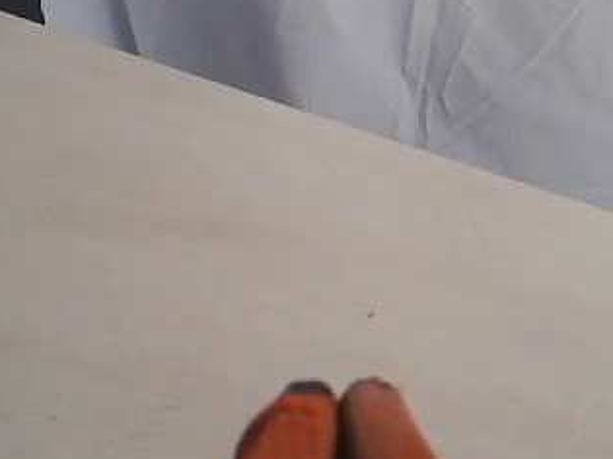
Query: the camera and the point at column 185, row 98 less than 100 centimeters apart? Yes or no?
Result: yes
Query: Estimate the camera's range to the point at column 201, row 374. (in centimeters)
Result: Roughly 41.9 centimeters.
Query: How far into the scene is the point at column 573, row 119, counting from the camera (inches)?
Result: Estimated at 32.4 inches.
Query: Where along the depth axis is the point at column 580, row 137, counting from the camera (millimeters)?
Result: Maybe 830 millimeters.
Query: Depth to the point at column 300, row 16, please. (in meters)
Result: 0.795 meters, roughly.
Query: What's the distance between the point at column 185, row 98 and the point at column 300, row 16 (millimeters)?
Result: Close to 185 millimeters.
